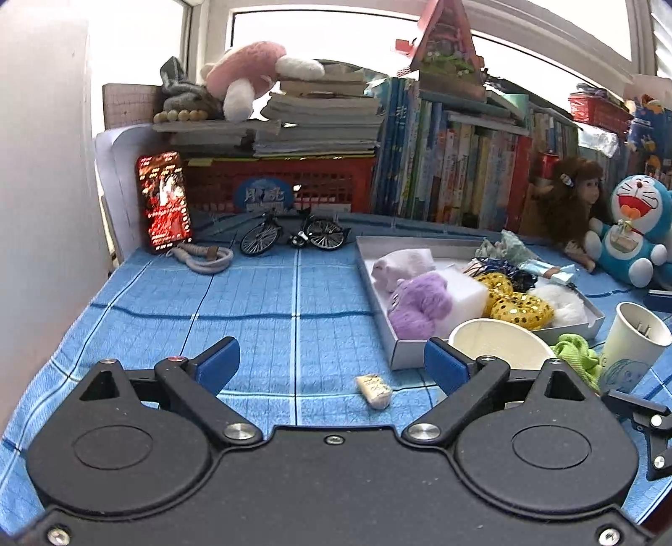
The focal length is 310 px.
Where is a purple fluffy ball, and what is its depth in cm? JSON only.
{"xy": [420, 300], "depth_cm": 28.1}
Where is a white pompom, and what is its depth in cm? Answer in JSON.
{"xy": [563, 305], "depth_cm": 30.2}
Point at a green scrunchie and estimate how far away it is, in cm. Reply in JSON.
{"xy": [576, 355], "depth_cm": 19.8}
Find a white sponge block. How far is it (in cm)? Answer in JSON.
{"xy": [464, 290], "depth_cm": 30.0}
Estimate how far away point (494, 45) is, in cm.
61.1
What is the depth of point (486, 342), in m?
0.192
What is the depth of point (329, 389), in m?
0.241
